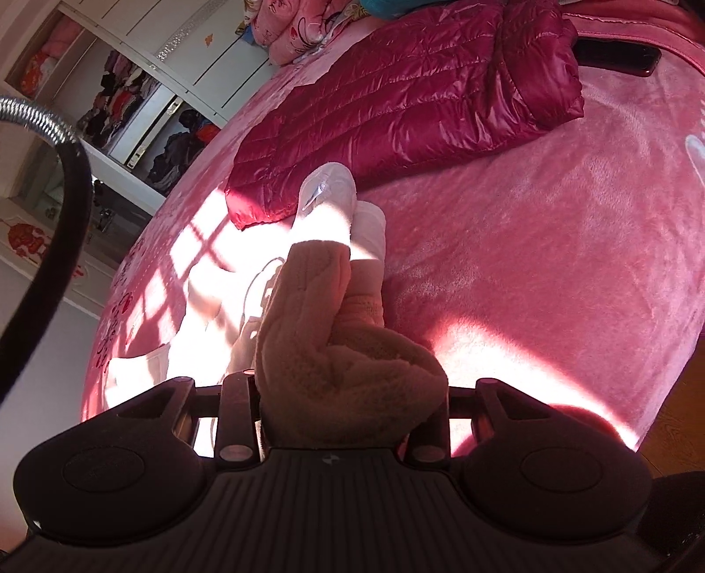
how far is the point at x=190, y=140 from the point at x=488, y=416 in real life
[feet]
Answer:
8.6
Give me the depth of the point at x=86, y=286. [feet]
Answer:
7.1
Tell me the distance from the viewpoint to the point at x=213, y=397. [feet]
Answer:
0.3
